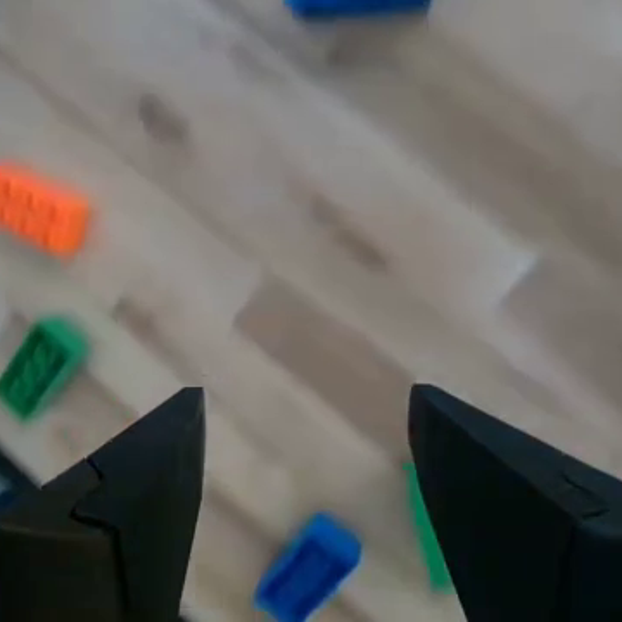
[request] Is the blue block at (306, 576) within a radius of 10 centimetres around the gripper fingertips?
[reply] No
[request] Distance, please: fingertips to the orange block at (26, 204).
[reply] 27.5 centimetres from the fingertips.
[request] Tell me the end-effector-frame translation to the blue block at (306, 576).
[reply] Shift 1.6 centimetres to the right, 20.6 centimetres down and 15.8 centimetres forward.
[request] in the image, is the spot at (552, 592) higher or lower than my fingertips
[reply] In the image, the spot at (552, 592) appears lower than the fingertips.
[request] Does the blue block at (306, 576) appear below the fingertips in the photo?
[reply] Yes.
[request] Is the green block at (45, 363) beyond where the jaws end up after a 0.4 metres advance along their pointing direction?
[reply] No
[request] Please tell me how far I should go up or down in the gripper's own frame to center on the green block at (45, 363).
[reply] Shift 9.3 centimetres down.
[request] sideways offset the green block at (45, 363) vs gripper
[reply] 14.2 centimetres to the left or so.
